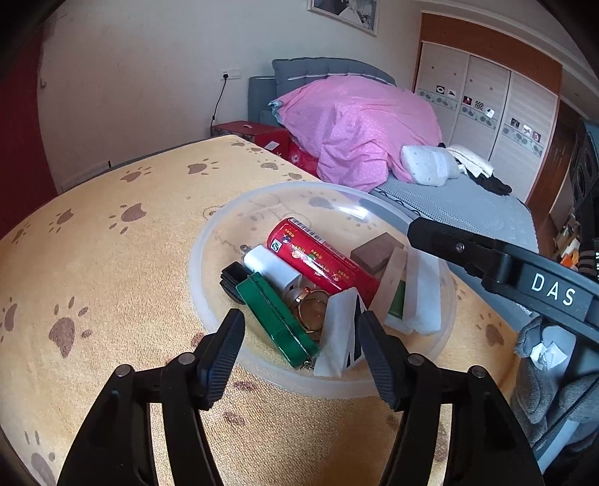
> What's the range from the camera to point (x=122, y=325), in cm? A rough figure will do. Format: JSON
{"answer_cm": 14}
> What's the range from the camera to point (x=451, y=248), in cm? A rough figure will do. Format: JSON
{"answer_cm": 10}
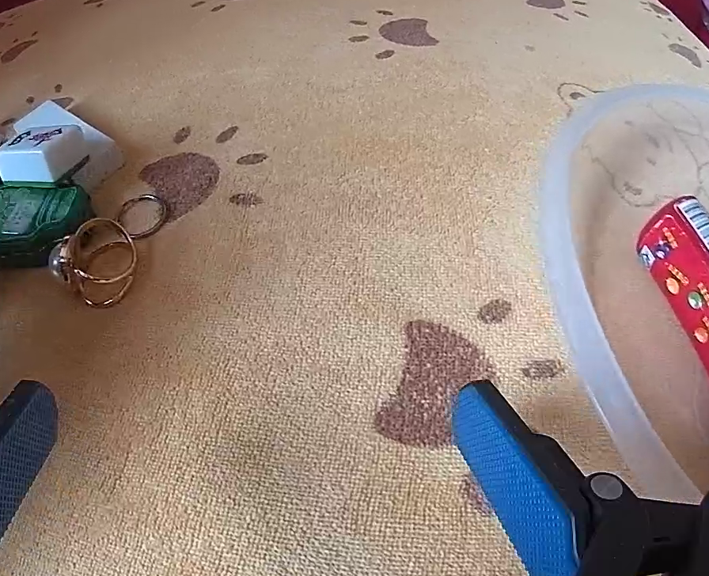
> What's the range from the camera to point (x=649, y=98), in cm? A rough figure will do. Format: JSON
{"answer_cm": 19}
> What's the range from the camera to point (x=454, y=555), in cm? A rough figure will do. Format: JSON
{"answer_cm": 12}
